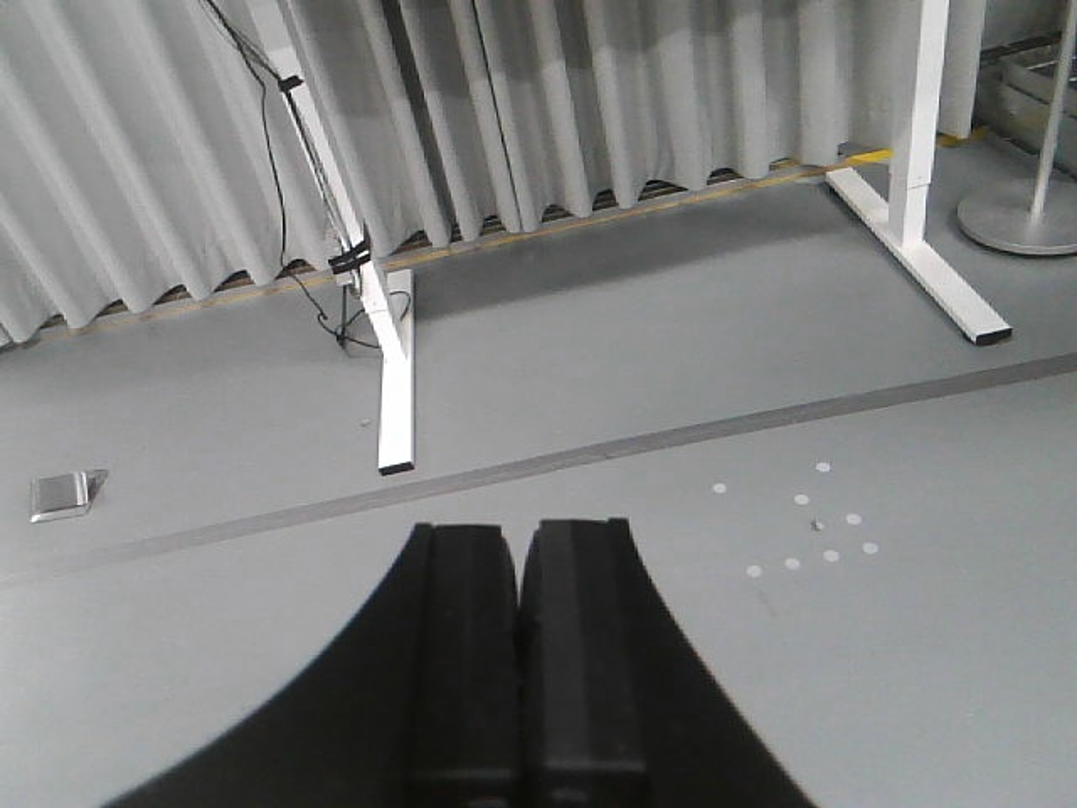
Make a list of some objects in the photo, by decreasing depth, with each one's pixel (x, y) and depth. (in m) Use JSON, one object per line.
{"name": "gray curtain", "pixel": [135, 169], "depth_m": 1.895}
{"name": "gray round metal base", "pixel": [997, 217], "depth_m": 1.673}
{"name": "white metal stand", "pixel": [394, 335], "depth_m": 1.660}
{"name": "white metal stand", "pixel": [1039, 217], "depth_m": 1.643}
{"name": "white metal stand", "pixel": [899, 221], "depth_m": 1.637}

